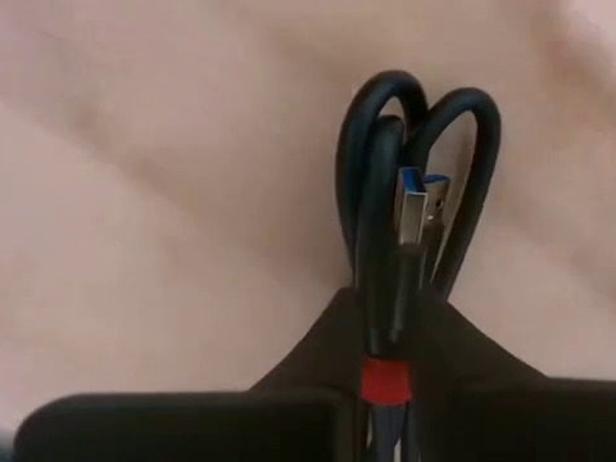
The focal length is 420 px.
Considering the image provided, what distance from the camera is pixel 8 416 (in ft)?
0.424

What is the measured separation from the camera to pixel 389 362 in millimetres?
90

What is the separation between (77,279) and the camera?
11.3 centimetres

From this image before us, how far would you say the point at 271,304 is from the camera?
0.116 meters

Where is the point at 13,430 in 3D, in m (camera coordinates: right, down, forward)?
(-0.088, 0.060, 0.131)

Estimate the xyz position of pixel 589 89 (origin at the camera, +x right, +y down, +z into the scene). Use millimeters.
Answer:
(68, -34, 95)

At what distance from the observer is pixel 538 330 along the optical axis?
118 millimetres

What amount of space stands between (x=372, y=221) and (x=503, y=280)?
50 mm

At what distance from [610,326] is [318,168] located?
100 millimetres

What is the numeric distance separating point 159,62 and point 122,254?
0.049 metres

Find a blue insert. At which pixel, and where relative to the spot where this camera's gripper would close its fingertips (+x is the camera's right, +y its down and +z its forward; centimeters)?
[411,181], offset (0.3, -3.0, -2.2)

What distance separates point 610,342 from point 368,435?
0.081m

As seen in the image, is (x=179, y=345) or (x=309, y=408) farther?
(x=179, y=345)

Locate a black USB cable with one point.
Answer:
[372,153]

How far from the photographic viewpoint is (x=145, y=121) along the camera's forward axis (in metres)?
0.099

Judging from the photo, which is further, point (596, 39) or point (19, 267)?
point (19, 267)

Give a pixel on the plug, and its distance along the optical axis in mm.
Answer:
(407, 272), 91 mm

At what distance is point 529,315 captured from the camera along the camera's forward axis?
0.117 meters

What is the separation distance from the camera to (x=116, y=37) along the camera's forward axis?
9.3cm

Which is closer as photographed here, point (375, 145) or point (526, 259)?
point (375, 145)
